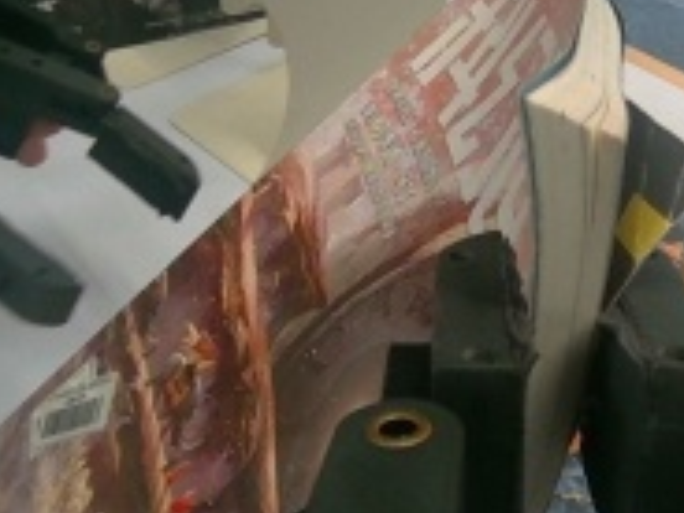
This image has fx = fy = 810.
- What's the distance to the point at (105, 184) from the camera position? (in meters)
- Maybe 0.427 m.
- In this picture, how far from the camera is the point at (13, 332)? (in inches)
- About 14.2 in.
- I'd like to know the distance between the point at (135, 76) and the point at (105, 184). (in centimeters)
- About 10.3 cm apart.
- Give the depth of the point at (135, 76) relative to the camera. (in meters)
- About 0.502 m from the camera.
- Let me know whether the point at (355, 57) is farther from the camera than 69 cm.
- No.
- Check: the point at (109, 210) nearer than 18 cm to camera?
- No.
